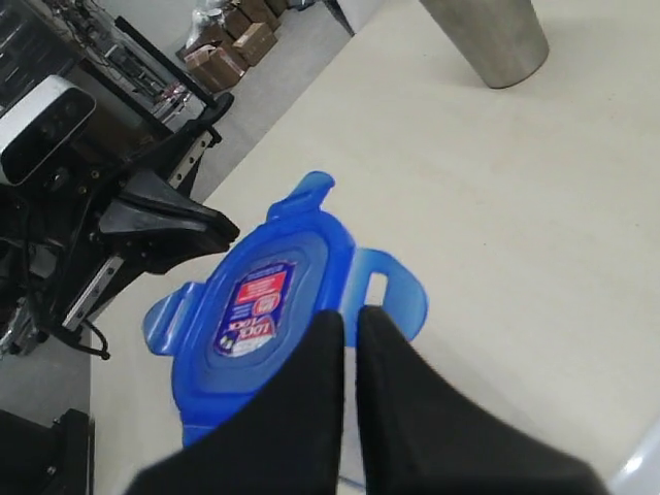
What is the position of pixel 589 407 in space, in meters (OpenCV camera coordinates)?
(0.133, 0.093, 0.263)

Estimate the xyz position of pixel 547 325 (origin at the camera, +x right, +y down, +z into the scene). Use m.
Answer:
(0.130, 0.058, 0.304)

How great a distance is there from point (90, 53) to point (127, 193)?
3.323 meters

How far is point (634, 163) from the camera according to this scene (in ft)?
1.086

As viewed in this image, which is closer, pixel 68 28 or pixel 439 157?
pixel 439 157

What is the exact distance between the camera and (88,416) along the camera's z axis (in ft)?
1.971

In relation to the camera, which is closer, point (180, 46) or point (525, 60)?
point (525, 60)

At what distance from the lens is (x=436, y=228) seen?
414mm

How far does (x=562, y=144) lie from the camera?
1.248 ft

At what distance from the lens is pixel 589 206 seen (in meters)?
0.334

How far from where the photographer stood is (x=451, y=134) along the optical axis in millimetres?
476

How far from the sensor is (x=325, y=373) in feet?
0.276

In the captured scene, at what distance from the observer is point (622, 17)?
42.0 cm

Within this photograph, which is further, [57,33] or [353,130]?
[57,33]

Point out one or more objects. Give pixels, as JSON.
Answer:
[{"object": "blue lid", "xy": [350, 318]}]

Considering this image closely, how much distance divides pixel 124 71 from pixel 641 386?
3514 mm

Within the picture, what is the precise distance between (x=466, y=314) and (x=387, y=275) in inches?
7.82

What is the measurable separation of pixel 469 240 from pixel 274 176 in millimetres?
347
